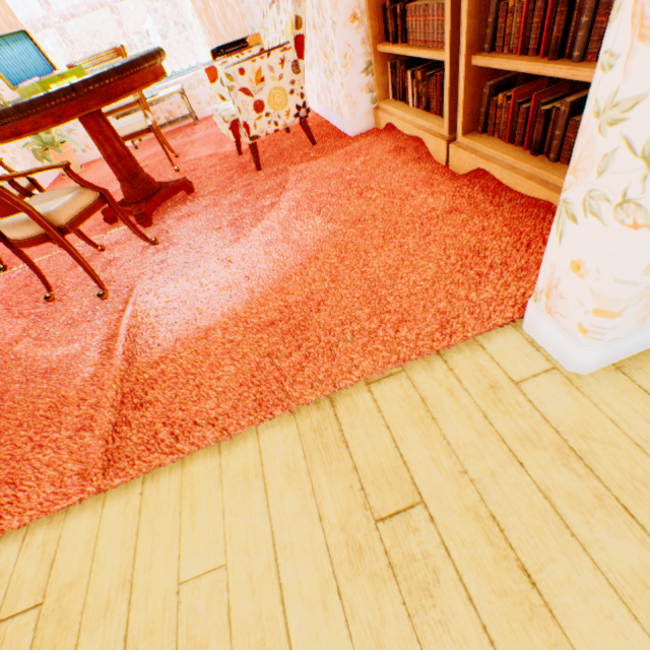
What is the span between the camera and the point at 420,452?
1.17 metres

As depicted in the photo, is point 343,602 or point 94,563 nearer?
point 343,602

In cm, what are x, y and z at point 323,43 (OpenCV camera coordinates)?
(-1, -275, 318)

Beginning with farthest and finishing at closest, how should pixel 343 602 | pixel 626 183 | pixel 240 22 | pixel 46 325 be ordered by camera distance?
pixel 240 22 → pixel 46 325 → pixel 343 602 → pixel 626 183

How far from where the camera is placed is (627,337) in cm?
111

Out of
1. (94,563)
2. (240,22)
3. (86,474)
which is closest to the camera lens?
(94,563)

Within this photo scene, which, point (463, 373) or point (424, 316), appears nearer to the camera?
point (463, 373)

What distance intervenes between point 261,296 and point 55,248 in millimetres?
2939

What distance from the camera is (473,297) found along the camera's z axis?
1.55m

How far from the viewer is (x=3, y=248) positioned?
3.88m

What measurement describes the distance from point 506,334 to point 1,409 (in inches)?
108

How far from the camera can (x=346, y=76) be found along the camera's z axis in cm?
309

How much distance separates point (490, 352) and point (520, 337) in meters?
0.15

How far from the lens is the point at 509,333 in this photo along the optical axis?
1403mm

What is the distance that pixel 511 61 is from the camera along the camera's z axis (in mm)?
1668

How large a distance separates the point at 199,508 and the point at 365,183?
8.07 ft

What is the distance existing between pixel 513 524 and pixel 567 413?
434mm

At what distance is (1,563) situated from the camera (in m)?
1.29

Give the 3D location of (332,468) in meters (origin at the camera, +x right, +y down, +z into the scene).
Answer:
(0.03, 0.53, 1.21)

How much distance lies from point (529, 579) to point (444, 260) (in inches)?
54.8

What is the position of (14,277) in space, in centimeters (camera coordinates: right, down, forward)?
(-301, -46, 315)

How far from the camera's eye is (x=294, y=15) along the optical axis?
2.77 meters

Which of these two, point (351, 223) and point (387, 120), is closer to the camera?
point (351, 223)
